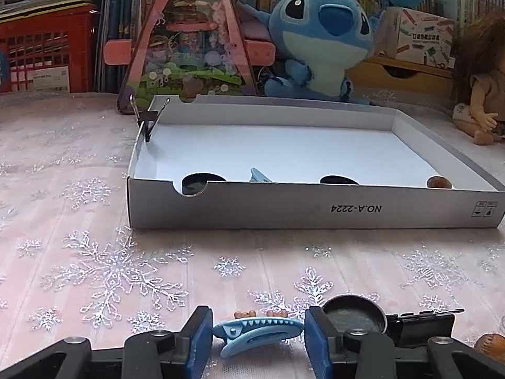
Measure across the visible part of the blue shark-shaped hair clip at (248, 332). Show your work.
Real size ~ 3.1 cm
Opposite edges: (223, 341), (294, 318)
Size in pixels = sqrt((294 - 223)**2 + (341 - 318)**2) = 75 px
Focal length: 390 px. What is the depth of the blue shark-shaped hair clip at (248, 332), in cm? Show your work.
Depth = focal length * real size / size in pixels = 390 * 3.1 / 75 = 16.1 cm
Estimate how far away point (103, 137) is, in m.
0.37
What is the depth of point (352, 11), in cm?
44.6
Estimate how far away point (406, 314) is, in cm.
18.7
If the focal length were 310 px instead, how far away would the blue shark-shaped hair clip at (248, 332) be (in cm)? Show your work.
Depth = focal length * real size / size in pixels = 310 * 3.1 / 75 = 12.8 cm
